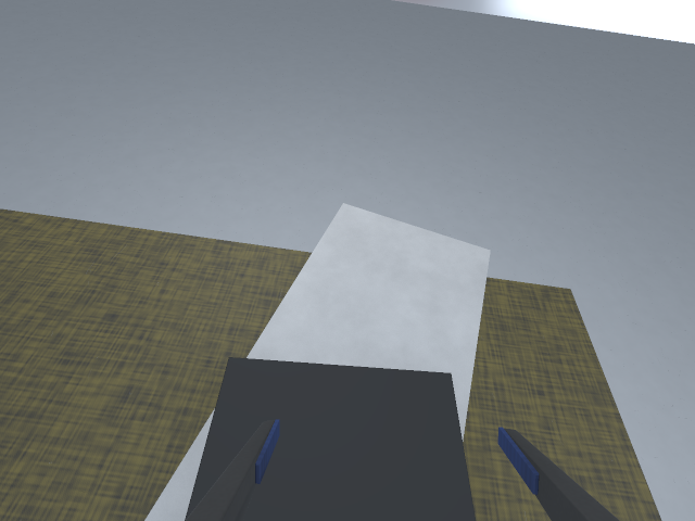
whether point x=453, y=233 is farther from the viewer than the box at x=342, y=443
Yes
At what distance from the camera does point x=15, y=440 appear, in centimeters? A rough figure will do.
The camera is 27 centimeters from point x=15, y=440.
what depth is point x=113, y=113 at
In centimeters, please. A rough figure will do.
Approximately 178 centimeters.
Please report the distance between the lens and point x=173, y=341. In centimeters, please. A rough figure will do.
About 34 centimeters.
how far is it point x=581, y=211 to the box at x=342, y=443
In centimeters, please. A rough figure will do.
Estimated: 175 centimeters.
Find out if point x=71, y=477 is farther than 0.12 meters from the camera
Yes
